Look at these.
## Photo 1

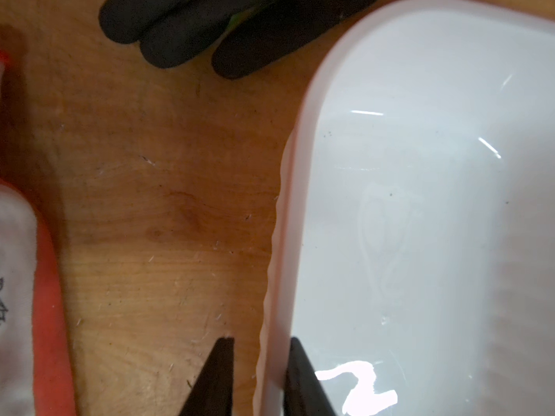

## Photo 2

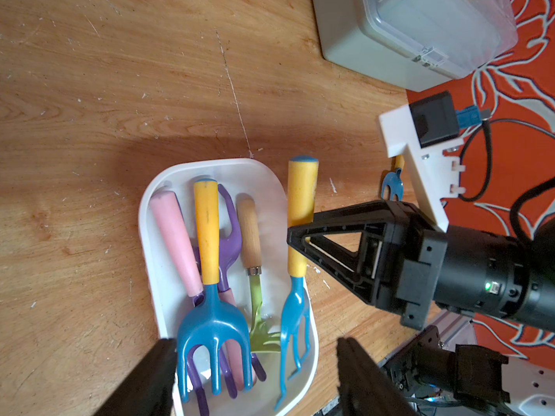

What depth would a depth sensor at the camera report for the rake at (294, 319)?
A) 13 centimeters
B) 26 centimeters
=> B
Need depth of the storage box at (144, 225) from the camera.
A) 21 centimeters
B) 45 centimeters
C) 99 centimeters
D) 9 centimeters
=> A
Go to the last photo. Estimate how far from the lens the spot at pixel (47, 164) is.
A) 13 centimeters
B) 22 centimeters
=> B
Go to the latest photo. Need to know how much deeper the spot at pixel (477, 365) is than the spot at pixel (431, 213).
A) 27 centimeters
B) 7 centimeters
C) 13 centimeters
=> A
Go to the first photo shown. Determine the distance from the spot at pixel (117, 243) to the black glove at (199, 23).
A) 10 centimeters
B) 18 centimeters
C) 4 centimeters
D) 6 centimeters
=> A
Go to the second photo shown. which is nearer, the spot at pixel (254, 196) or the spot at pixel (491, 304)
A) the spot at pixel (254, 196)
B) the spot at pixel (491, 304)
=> B
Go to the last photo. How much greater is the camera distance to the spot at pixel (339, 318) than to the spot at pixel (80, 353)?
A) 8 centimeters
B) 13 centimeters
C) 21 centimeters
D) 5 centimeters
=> C
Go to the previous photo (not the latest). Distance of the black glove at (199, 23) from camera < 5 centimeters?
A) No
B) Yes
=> A
